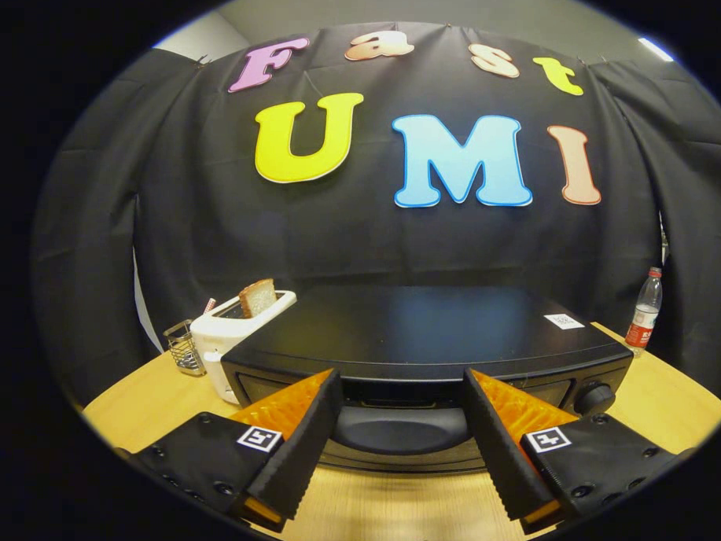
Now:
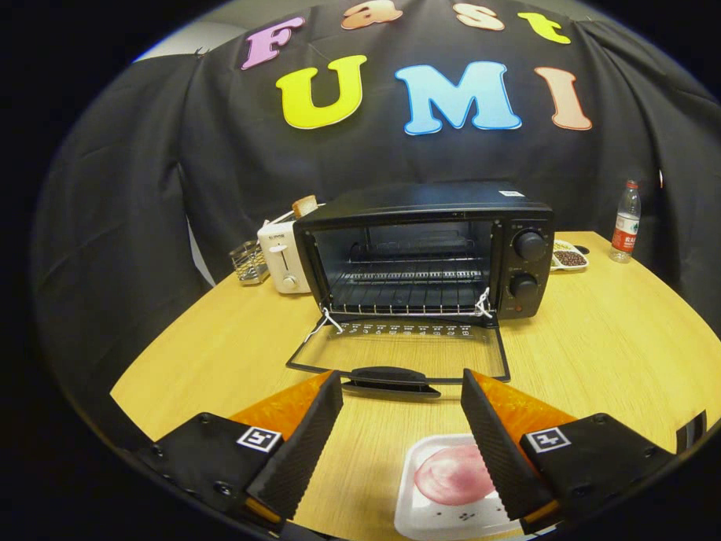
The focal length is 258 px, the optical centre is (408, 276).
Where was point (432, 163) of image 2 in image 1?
[422, 244]
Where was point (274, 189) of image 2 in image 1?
[229, 255]
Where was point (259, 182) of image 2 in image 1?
[213, 243]
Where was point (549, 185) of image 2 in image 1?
[553, 276]
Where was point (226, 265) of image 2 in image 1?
[172, 331]
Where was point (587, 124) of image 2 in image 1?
[597, 197]
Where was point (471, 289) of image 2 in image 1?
hidden
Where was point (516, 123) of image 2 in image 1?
[526, 198]
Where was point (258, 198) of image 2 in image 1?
[210, 263]
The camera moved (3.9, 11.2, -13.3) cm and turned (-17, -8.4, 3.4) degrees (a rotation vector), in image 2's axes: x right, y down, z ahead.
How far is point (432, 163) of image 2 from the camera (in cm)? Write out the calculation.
Match in image 1: (422, 244)
Lens distortion: too large to triangulate
Estimated depth ≈ 67.4 cm
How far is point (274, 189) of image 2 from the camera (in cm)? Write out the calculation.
Match in image 1: (229, 255)
Lens distortion: too large to triangulate
Estimated depth ≈ 72.7 cm
